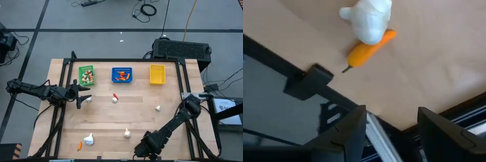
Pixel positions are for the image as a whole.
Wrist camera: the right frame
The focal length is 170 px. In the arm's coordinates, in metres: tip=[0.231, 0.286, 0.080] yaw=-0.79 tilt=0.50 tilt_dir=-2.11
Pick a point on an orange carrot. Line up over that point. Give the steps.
Orange carrot: pixel (367, 51)
Going straight down, the gripper lands at: (379, 48)
Offset right in the image ≈ -0.011 m
Offset up in the image ≈ -0.001 m
Image right, in the arm's axes = (cos(yaw), sin(yaw)) = (cos(-0.79), sin(-0.79)) = (0.704, -0.710)
Image up, in the arm's axes = (-sin(yaw), cos(yaw)) = (0.710, 0.704)
Move = offset right × image right + offset up × image up = -0.011 × (0.704, -0.710) + (-0.001) × (0.710, 0.704) = (-0.008, 0.007) m
Target = tip + move = (0.231, 0.286) + (-0.008, 0.007) = (0.223, 0.293) m
Length of the move = √((-0.008)² + 0.007²) = 0.011 m
Lined up before the move (within 0.02 m)? 0.011 < 0.02, so yes
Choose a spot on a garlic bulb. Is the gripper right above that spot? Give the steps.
Garlic bulb: pixel (369, 14)
Going straight down, the gripper lands at: (379, 48)
Offset right in the image ≈ -0.009 m
Offset up in the image ≈ 0.039 m
Image right, in the arm's axes = (cos(yaw), sin(yaw)) = (cos(-0.79), sin(-0.79)) = (0.704, -0.710)
Image up, in the arm's axes = (-sin(yaw), cos(yaw)) = (0.710, 0.704)
Move = offset right × image right + offset up × image up = -0.009 × (0.704, -0.710) + 0.039 × (0.710, 0.704) = (0.021, 0.034) m
Target = tip + move = (0.231, 0.286) + (0.021, 0.034) = (0.252, 0.320) m
Length of the move = √(0.021² + 0.034²) = 0.040 m
Lined up (within 0.02 m)? 0.040 ≥ 0.02, so no
